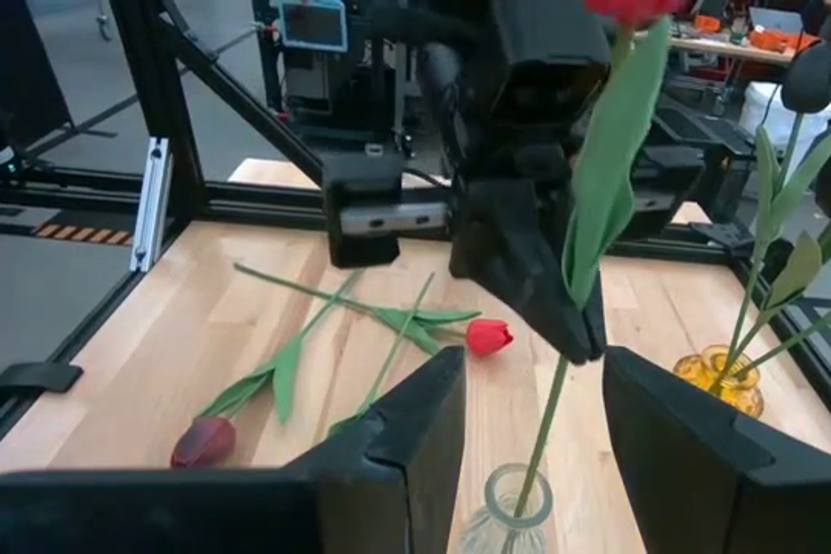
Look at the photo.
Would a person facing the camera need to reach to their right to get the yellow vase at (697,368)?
No

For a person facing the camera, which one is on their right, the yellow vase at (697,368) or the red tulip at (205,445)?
The red tulip

